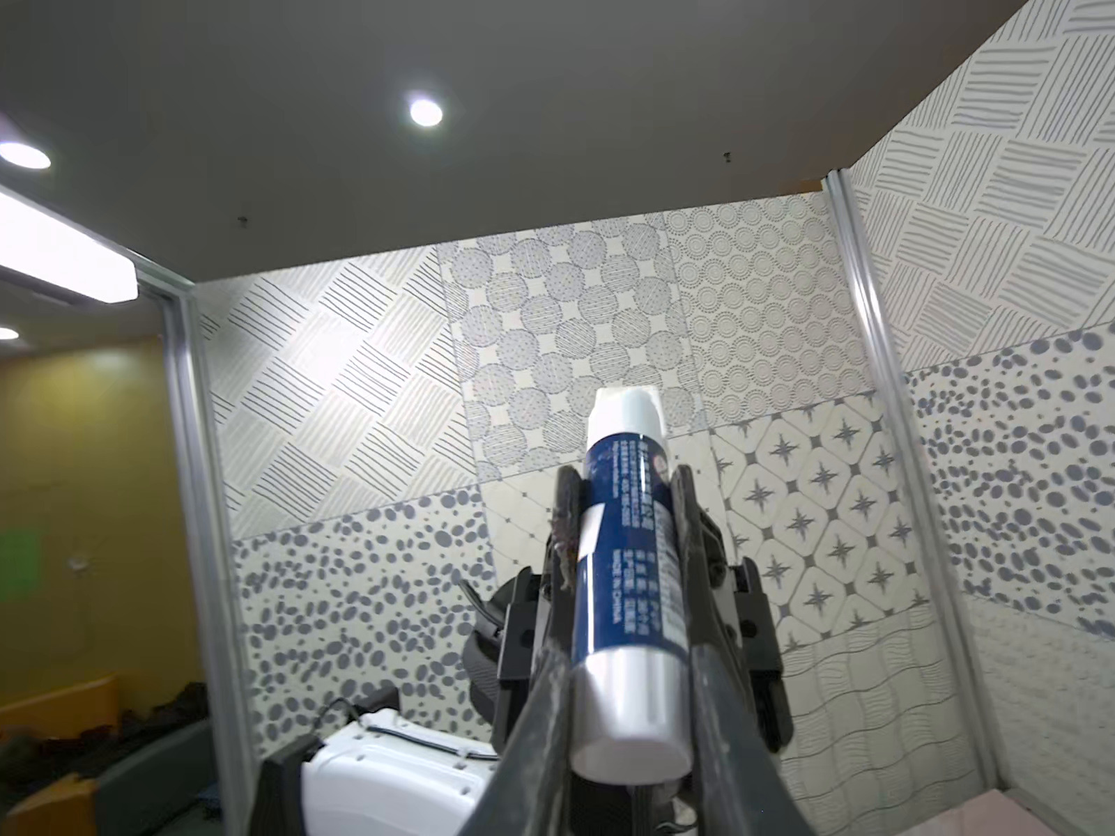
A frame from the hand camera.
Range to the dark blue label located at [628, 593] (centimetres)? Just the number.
10
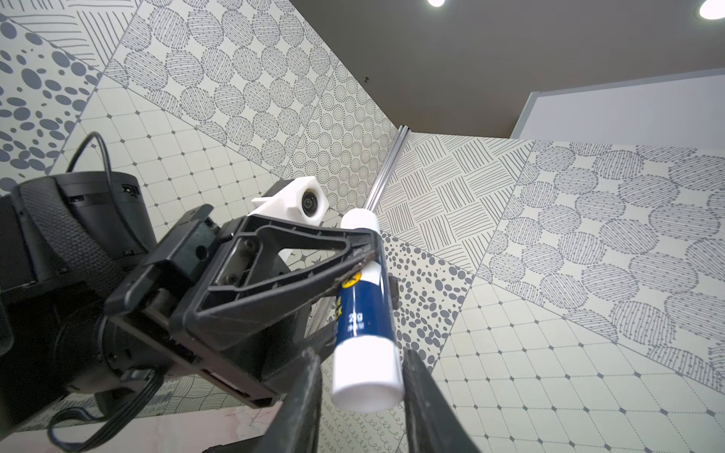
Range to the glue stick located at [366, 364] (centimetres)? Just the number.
8
